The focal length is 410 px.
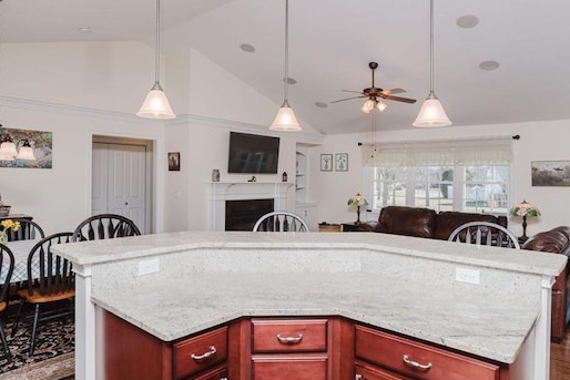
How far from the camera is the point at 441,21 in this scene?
14.0 feet

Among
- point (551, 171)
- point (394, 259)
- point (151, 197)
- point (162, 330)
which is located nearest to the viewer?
point (162, 330)

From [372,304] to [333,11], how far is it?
12.3 feet

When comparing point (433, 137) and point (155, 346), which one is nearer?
point (155, 346)

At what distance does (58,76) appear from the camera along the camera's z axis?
18.0 ft

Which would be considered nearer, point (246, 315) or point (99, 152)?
point (246, 315)

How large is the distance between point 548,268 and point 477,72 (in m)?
4.04

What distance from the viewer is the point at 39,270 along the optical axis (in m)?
3.30

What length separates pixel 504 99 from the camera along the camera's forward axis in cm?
558

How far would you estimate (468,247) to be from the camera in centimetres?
220

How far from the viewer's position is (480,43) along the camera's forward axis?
4.48 metres

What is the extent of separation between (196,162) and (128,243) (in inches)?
169

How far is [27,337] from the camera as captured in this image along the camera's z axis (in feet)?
11.8

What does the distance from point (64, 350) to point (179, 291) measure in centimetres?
205

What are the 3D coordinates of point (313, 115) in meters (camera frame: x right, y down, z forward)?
(0.53, -1.40, 7.58)

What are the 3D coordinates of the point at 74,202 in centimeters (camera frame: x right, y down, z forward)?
(-294, 17, 575)

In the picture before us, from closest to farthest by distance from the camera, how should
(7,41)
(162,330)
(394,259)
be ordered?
1. (162,330)
2. (394,259)
3. (7,41)

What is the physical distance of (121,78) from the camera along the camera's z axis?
612 cm

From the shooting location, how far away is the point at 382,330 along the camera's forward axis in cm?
159

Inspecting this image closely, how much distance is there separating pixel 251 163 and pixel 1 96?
3.65m

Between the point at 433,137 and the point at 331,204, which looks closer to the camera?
the point at 433,137

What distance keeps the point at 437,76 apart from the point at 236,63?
3041 millimetres

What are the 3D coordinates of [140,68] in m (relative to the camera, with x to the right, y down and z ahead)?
(-2.27, -1.91, 6.34)
